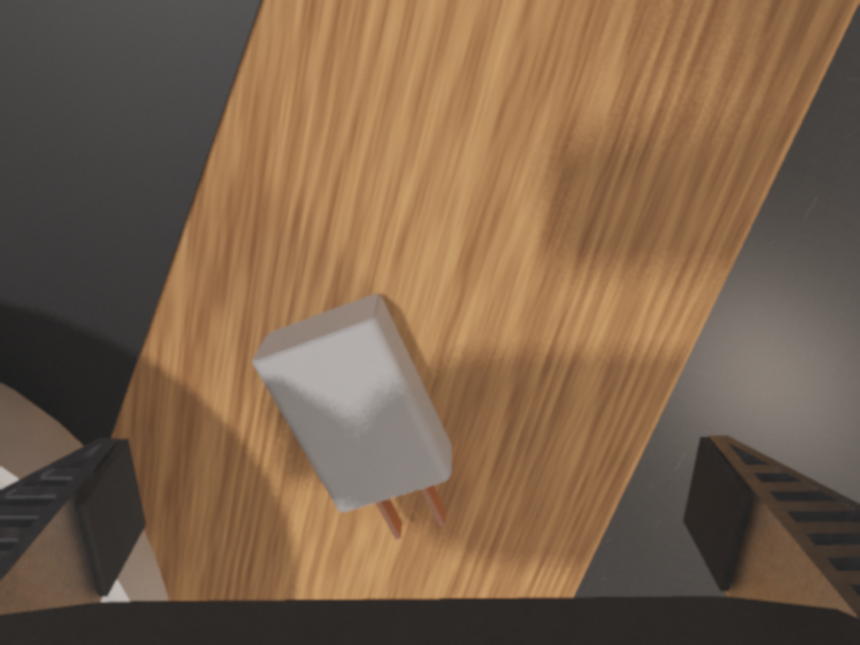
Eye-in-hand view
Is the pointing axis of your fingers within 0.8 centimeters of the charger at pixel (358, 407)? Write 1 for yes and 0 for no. 0
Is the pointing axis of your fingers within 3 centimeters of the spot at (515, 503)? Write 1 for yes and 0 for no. 0
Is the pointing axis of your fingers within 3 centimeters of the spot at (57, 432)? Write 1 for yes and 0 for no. 0
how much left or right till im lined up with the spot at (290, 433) Left: 3.4 centimeters.
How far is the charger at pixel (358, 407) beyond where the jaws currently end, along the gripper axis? About 4.3 centimeters.
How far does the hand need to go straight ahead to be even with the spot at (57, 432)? About 3.1 centimeters.
